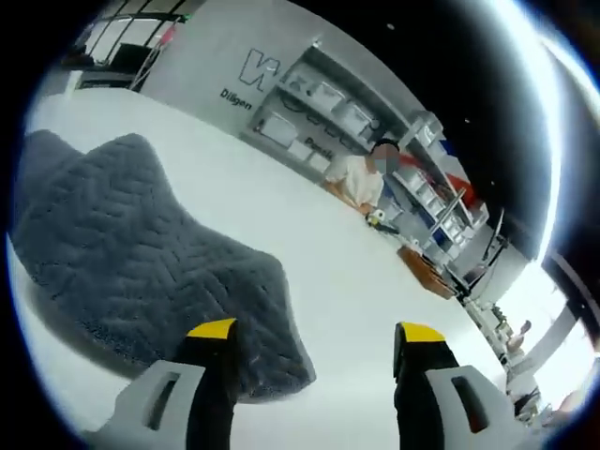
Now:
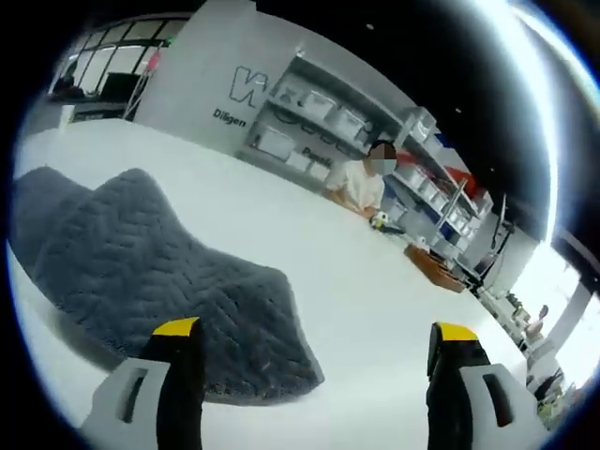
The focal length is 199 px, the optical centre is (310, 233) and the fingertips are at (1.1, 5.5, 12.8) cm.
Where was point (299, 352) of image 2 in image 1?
[291, 348]
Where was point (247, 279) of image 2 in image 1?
[240, 263]
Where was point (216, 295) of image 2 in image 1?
[205, 277]
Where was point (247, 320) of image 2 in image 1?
[238, 306]
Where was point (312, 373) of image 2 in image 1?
[304, 371]
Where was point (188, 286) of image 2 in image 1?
[177, 265]
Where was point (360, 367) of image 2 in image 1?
[351, 366]
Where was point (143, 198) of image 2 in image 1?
[139, 165]
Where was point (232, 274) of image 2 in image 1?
[224, 256]
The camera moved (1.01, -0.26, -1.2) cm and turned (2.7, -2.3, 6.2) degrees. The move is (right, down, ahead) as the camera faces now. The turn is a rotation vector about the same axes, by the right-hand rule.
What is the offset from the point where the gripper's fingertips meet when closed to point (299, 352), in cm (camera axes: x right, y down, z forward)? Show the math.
Same point in image 1: (291, 348)
Lens distortion: large, but it has little effect on this depth
With the camera's turn undone = (291, 348) rotated by (-2.7, 2.3, -6.2) degrees = (312, 362)
Parallax in x = 312 - 299 = 13 px
Pixels from centre = 312 - 310 = 2 px
Depth = (focal length * move right - pixels from centre * move ahead) / parallax = (199 * 1.01 - 2 * (-1.2)) / 13 = (200.99 - (-2.4)) / 13 = 203.39 / 13 = 15.6 cm
Right of the camera ≈ -1.0 cm
Down from the camera ≈ 10.8 cm
Offset = (right, down, depth) - fingertips = (-1.0, 10.8, 15.6) - (1.1, 5.5, 12.8) = (-2.1, 5.3, 2.8) cm
Would the fingertips close on that exact spot? no
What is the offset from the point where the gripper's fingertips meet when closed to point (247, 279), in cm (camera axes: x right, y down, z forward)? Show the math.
Same point in image 1: (240, 263)
Lens distortion: small
With the camera's turn undone = (240, 263) rotated by (-2.7, 2.3, -6.2) degrees = (252, 279)
Parallax in x = 252 - 247 = 5 px, too small to triangulate
Depth ≈ 18.7 cm
Right of the camera ≈ -6.3 cm
Down from the camera ≈ 4.6 cm
Offset = (right, down, depth) - fingertips = (-6.3, 4.6, 18.7) - (1.1, 5.5, 12.8) = (-7.4, -0.9, 5.9) cm
Would the fingertips close on that exact spot? no
